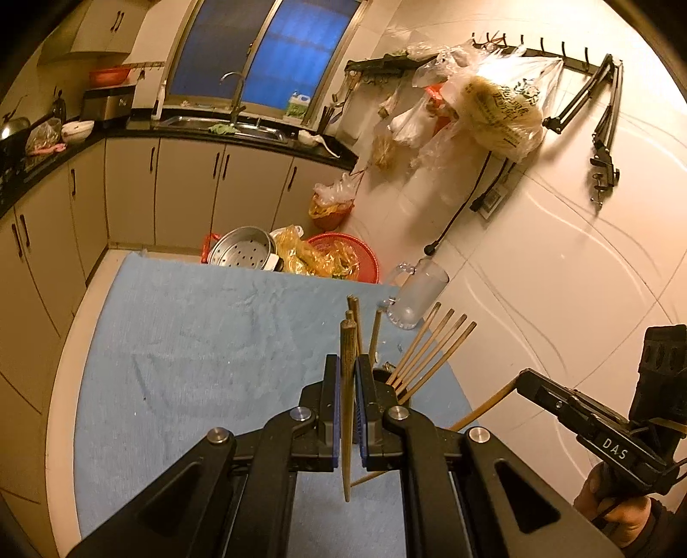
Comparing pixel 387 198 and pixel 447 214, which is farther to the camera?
pixel 387 198

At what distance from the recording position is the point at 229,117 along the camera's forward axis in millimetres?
1291

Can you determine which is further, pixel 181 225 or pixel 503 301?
pixel 181 225

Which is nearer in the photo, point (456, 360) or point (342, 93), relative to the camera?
point (456, 360)

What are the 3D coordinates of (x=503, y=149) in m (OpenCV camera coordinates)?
(0.373, -0.339, 0.463)

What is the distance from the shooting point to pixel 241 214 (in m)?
1.374

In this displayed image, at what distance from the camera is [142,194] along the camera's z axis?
105.3 cm

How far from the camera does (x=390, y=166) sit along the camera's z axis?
3.319 ft

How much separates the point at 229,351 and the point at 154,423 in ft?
0.544

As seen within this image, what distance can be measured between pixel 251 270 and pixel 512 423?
0.695 metres

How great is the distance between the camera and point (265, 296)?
1.616 ft

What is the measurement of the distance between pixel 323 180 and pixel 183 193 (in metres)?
0.783

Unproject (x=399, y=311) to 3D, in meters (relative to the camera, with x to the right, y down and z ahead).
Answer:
(0.125, 0.037, 0.576)

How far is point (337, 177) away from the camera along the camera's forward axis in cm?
136.0

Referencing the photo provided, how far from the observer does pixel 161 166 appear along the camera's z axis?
995 mm

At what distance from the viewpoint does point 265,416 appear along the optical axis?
325 mm

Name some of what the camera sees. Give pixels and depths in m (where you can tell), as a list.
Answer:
- red basket [369, 258]: 0.986 m
- steamer pot [245, 249]: 0.855 m
- wooden chopstick [347, 429]
- blue cloth [193, 344]: 0.354 m
- dark holder cup [380, 378]

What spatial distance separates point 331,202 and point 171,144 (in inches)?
35.08
